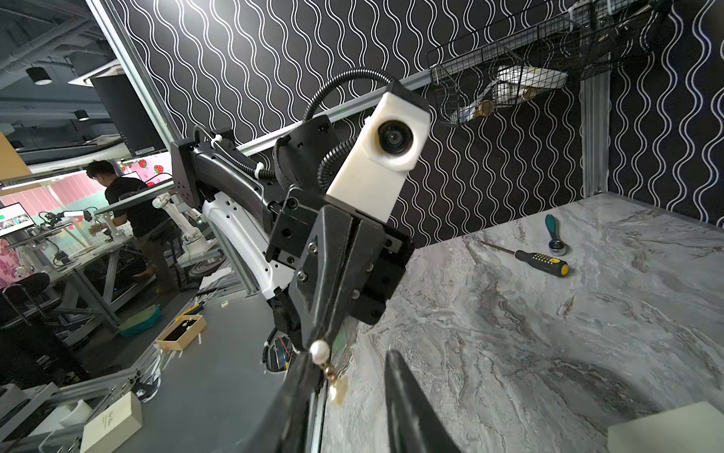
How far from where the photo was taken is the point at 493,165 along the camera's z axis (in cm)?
69.8

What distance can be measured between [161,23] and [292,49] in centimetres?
33.9

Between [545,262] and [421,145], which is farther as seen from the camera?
[545,262]

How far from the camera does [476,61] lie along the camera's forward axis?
0.606 meters

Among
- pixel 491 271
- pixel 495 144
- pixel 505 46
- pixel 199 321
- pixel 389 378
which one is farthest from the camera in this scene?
pixel 199 321

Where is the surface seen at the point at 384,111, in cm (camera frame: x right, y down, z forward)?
(2.0, -6.1, 15.1)

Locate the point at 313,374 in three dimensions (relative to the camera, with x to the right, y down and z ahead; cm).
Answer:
(-1.2, 4.7, 8.4)

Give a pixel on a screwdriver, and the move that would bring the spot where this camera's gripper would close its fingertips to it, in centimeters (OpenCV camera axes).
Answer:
(542,258), offset (37.5, 1.7, 40.1)

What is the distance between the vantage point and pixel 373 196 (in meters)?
0.182

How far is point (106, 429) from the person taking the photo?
48.2cm

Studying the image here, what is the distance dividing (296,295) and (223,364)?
0.559 metres

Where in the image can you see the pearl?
(319, 350)

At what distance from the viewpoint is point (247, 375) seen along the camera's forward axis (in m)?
0.530

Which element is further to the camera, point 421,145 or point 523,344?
point 523,344

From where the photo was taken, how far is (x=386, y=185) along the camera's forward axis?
0.579ft

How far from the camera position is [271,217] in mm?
330

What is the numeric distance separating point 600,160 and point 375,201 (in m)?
0.781

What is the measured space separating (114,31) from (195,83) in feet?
0.655

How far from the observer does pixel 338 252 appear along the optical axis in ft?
0.474
